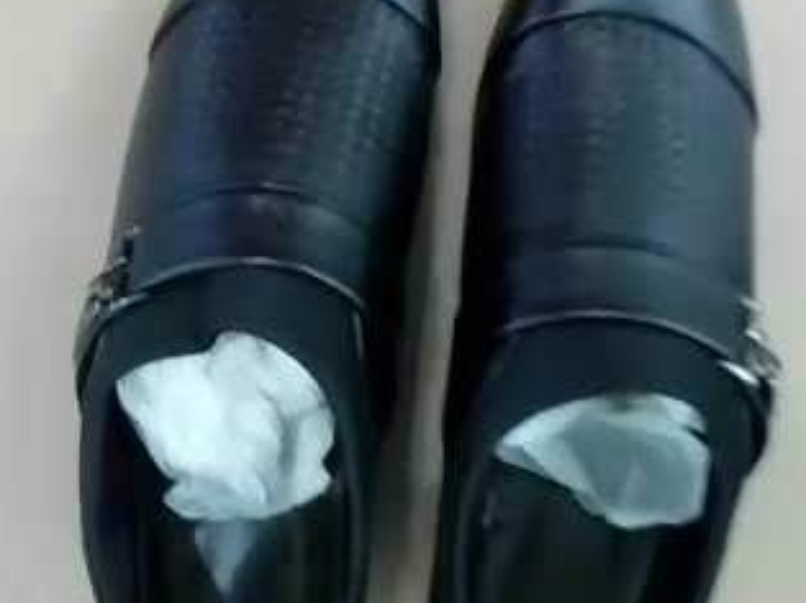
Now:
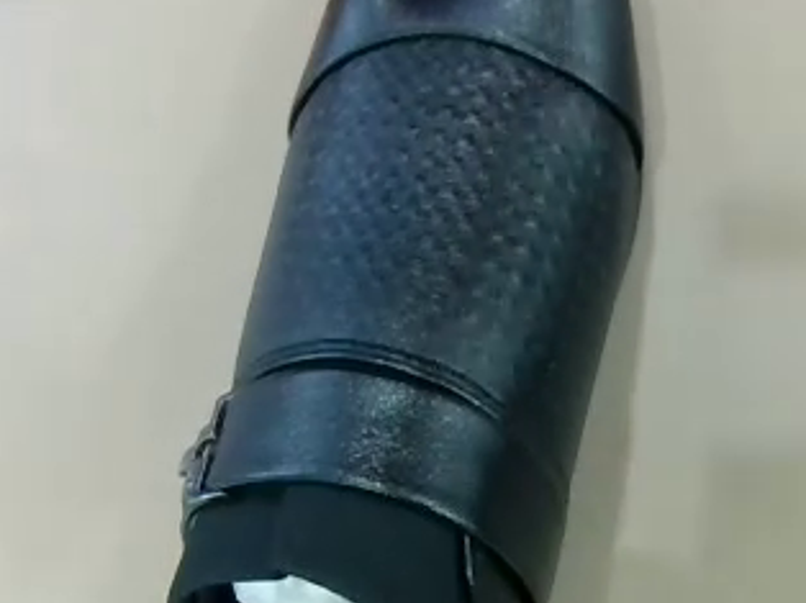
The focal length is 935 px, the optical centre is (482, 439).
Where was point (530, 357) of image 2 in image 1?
moved
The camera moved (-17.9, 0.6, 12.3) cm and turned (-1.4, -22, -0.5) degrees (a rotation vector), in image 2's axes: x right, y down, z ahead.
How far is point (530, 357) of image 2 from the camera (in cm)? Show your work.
In image 1: it moved, so can't triangulate
Depth by eye ≈ 17.5 cm
